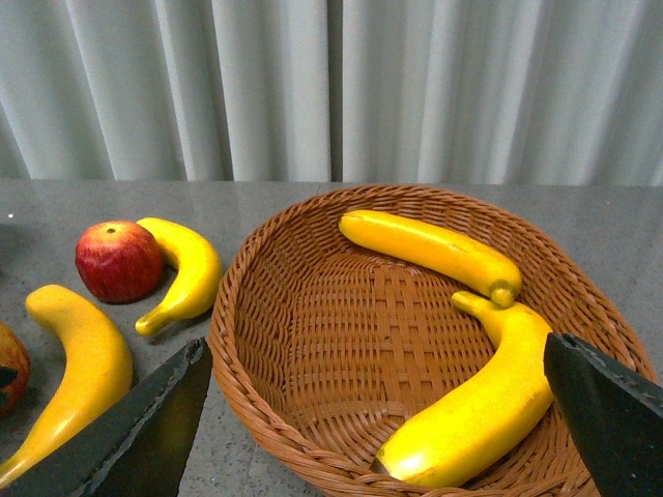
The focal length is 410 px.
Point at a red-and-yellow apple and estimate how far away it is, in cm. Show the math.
Pixel: (118, 254)
Endpoints: (119, 220), (119, 302)
Size in pixels = 302 - 220 = 82 px
True size ≈ 7.4 cm
Distance from the camera = focal length * true size / size in pixels = 410 * 7.4 / 82 = 37.0 cm
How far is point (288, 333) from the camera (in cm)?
32.0
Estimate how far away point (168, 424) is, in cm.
7.9
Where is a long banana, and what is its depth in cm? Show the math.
Pixel: (429, 245)
Endpoints: (425, 266), (442, 226)
Size in pixels = sqrt((442 - 425)^2 + (266 - 226)^2) = 43 px
True size ≈ 4.0 cm
Distance from the camera = focal length * true size / size in pixels = 410 * 4.0 / 43 = 38.1 cm
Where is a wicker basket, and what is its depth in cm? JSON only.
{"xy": [337, 337], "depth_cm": 32.1}
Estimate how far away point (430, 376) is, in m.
0.29
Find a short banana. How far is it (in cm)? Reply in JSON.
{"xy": [99, 370], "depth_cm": 25.8}
